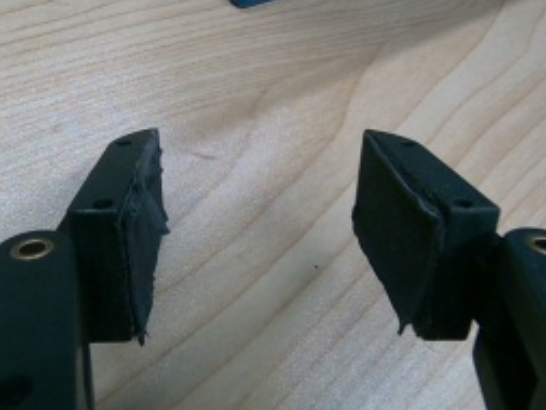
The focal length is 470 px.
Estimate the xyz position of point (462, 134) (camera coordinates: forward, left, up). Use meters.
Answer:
(0.158, -0.062, 0.023)

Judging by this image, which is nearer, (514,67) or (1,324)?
(1,324)

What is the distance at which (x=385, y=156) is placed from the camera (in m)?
0.09

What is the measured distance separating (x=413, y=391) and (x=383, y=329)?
15mm

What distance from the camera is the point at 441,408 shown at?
0.11 metres

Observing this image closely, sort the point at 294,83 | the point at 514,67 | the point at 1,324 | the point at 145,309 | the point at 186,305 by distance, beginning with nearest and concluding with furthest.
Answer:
the point at 1,324, the point at 145,309, the point at 186,305, the point at 294,83, the point at 514,67

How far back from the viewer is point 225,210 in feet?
0.38

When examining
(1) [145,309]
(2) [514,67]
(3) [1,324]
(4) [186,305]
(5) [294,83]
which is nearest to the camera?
(3) [1,324]

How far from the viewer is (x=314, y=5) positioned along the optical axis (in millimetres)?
163

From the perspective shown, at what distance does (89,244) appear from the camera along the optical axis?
0.07m

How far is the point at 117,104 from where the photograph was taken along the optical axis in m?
0.12

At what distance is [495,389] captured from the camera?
7.3cm

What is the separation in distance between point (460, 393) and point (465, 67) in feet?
0.38

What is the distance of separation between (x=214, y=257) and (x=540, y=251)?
2.56 inches

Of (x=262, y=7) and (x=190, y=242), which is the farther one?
(x=262, y=7)

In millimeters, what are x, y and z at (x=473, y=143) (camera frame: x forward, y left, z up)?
(158, -65, 20)

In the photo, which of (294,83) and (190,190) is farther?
(294,83)

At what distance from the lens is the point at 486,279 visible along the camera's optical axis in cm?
7.8

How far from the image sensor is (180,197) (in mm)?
114

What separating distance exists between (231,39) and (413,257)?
9.3 centimetres

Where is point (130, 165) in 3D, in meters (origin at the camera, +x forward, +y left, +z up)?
(0.083, 0.026, 0.007)

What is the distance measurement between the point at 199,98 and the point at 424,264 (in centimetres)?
7.8

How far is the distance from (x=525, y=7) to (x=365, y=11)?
0.286 feet
